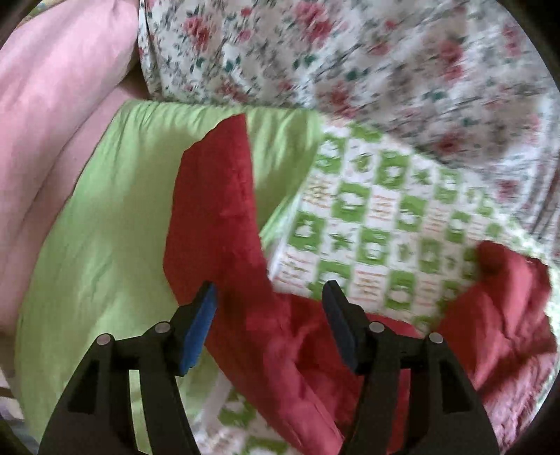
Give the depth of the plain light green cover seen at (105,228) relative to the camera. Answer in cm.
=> 22.8
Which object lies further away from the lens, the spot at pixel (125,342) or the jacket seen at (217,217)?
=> jacket seen at (217,217)
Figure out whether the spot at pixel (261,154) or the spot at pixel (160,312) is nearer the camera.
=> spot at pixel (160,312)
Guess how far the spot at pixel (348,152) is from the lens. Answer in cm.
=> 22.3
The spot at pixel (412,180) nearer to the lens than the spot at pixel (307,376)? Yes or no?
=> No
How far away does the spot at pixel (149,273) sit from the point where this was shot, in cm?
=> 20.7
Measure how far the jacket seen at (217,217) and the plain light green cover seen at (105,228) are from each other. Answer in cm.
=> 20.4
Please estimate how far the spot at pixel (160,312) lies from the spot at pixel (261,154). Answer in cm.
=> 20.6
